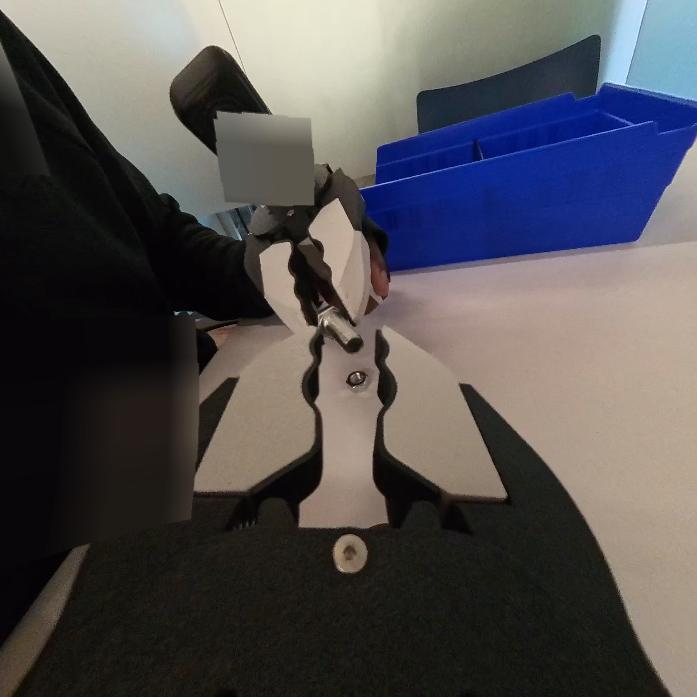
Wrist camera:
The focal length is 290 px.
Identify the one closer to the camera: point (x=490, y=482) or point (x=658, y=545). Answer in JSON.
Answer: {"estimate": "point (x=490, y=482)"}
In this picture, how far from the camera is point (x=440, y=523), in cm? Answer in JSON.
Answer: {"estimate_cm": 6.6}
distance from camera to point (x=345, y=450), in cm? Answer in JSON.
Answer: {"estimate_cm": 20.0}
Which lies at a shorter distance from the camera: point (x=344, y=467) or point (x=98, y=291)? Answer in JSON.
Answer: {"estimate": "point (x=344, y=467)"}
Roughly how far is point (x=345, y=450) from point (x=490, y=482) in the actual scene, in cm? Answer in JSON.
Answer: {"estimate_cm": 14.6}
Let me check the distance from point (x=658, y=545) to point (x=344, y=467). In cm, please. Answer in JSON.
Answer: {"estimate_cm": 15.2}
how far away is point (x=382, y=336) from the camera in this shot
In cm, please. Answer in JSON.
Answer: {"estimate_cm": 11.6}
